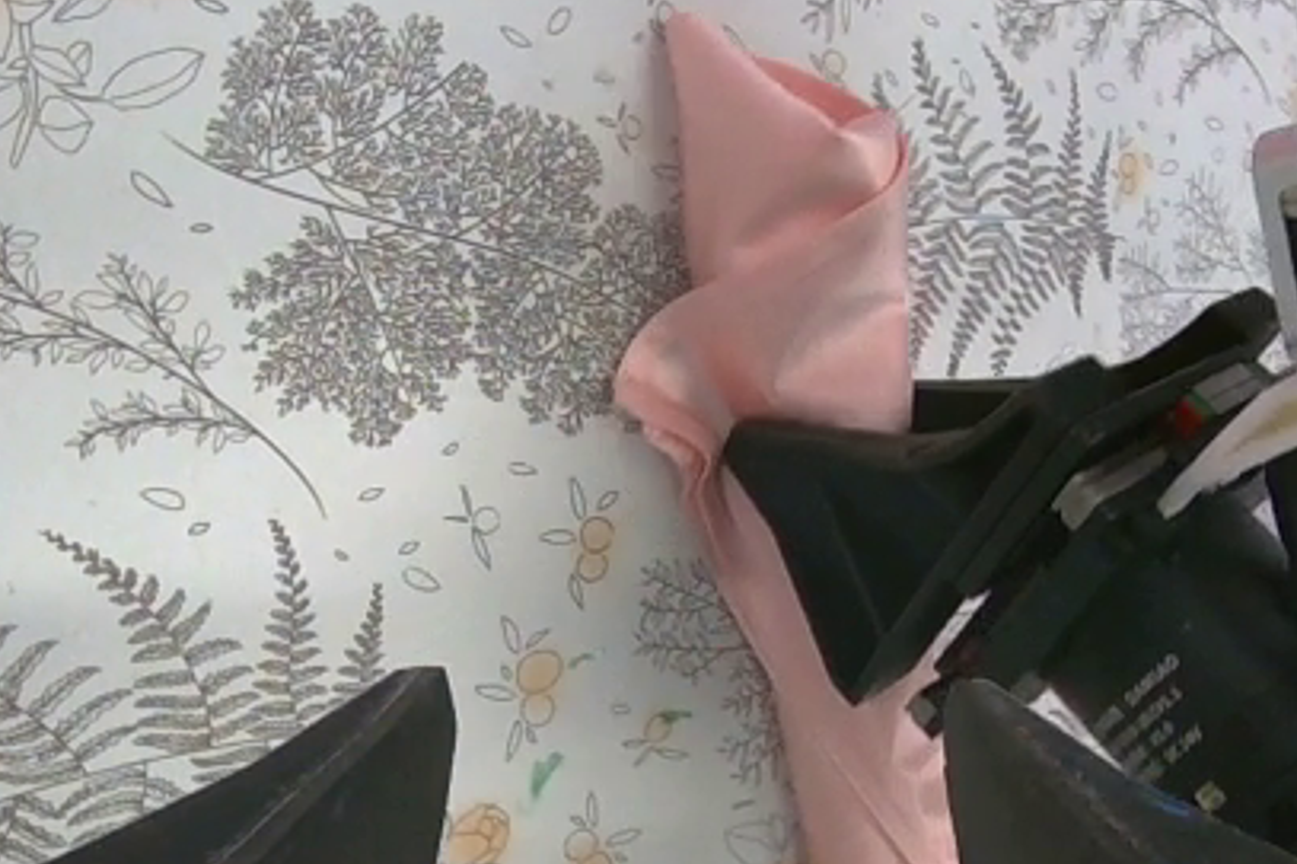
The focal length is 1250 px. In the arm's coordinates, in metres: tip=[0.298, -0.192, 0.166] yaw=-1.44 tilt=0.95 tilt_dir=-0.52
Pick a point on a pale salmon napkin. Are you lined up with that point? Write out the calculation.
Pale salmon napkin: pixel (788, 326)
Spot straight below the gripper: (246, 548)
Gap right in the picture ≈ 0.121 m
Gap up in the picture ≈ 0.046 m
Picture right, in the arm's axes = (cos(yaw), sin(yaw)) = (cos(-1.44), sin(-1.44)) = (0.130, -0.991)
Picture up, in the arm's axes = (-sin(yaw), cos(yaw)) = (0.991, 0.130)
Move = gap right × picture right + gap up × picture up = 0.121 × (0.130, -0.991) + 0.046 × (0.991, 0.130) = (0.061, -0.114) m
New position = tip + move = (0.298, -0.192) + (0.061, -0.114) = (0.359, -0.306) m
Distance to move = √(0.061² + (-0.114)²) = 0.129 m
Lined up (within 0.02 m)? 0.129 ≥ 0.02, so no
